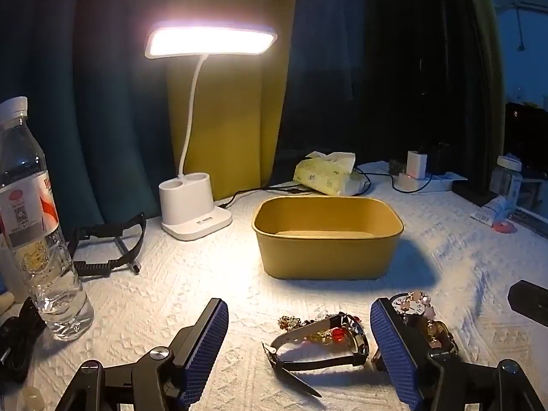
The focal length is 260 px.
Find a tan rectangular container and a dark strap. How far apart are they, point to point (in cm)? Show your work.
Tan rectangular container: at (308, 224), depth ≈ 36.1 cm
Dark strap: at (108, 229), depth ≈ 33.0 cm
Offset in the image plane ≈ 31.2 cm
Depth offset = 36.1 - 33.0 = 3.1 cm
Total distance = √(offset in the image plane² + depth offset²) = √(31.2² + 3.1²) = 31.4 cm
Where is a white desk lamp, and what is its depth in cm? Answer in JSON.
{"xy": [190, 214], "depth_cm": 38.5}
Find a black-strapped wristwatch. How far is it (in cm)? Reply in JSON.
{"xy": [355, 337], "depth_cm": 17.9}
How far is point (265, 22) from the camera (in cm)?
34.6
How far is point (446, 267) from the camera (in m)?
0.288
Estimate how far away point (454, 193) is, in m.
0.533
